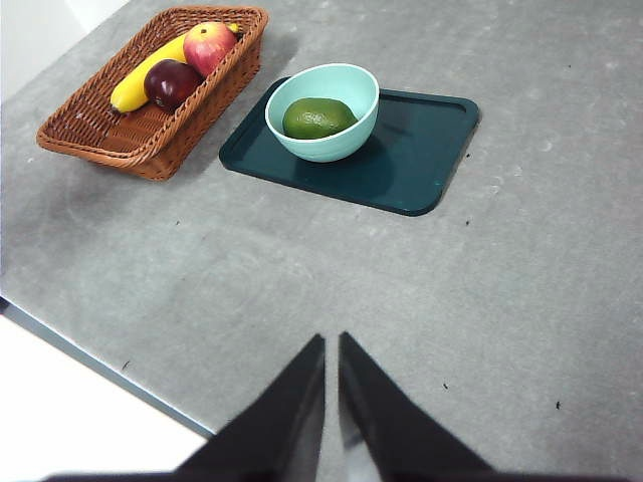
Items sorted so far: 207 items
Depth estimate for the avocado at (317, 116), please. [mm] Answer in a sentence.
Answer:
Its depth is about 462 mm.
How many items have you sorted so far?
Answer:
207 items
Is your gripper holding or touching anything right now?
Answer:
No, my gripper isn't holding or touching anything.
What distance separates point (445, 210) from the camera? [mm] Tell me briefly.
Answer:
About 424 mm.
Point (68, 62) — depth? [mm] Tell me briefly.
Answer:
Estimated at 777 mm.
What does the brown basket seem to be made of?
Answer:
Woven wicker
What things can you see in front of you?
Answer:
I can see a brown basket with a banana, an apple and a dark purple-red fruit, and a dark tray with a light bowl holding a green avocado, all on a grey surface.
